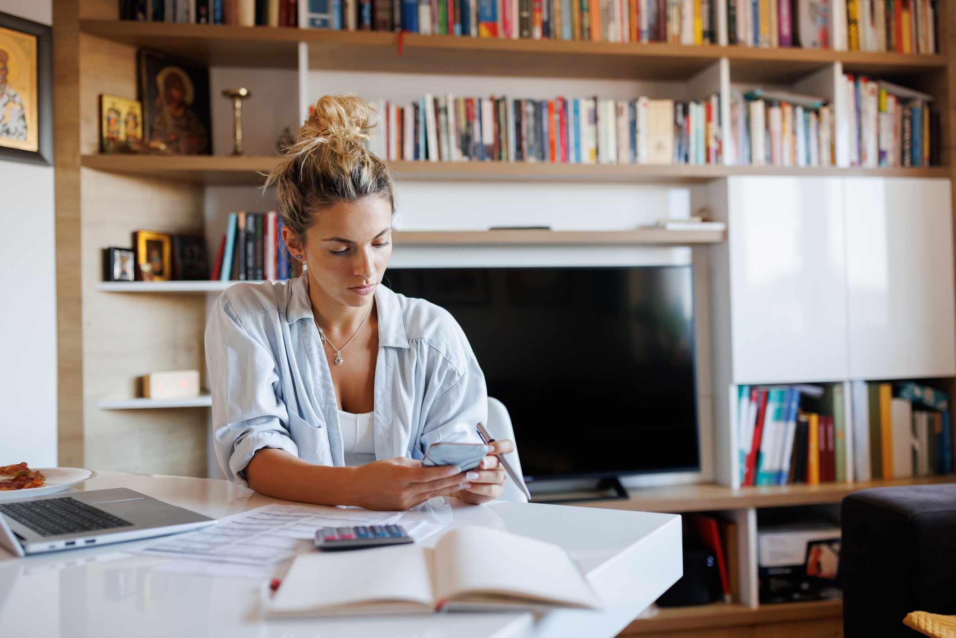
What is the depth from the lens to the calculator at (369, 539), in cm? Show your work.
Opposite edges: (313, 542), (412, 537)
Actual span across the line of sight ≈ 10.6 cm
Span in pixels = √((412 - 313)² + (542 - 537)²) = 99 px
Focal length ≈ 770 px
Depth = focal length · actual span / span in pixels = 770 · 10.6 / 99 = 82.4 cm
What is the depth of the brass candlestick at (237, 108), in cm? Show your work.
Opposite edges: (228, 88), (241, 155)
Actual span across the line of sight ≈ 22.1 cm
Span in pixels = √((241 - 228)² + (155 - 88)²) = 68 px
Depth = focal length · actual span / span in pixels = 770 · 22.1 / 68 = 250.2 cm
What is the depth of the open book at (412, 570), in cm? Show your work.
Opposite edges: (264, 601), (595, 593)
Actual span across the line of sight ≈ 29.2 cm
Span in pixels = √((595 - 264)² + (601 - 593)²) = 331 px
Depth = focal length · actual span / span in pixels = 770 · 29.2 / 331 = 67.9 cm
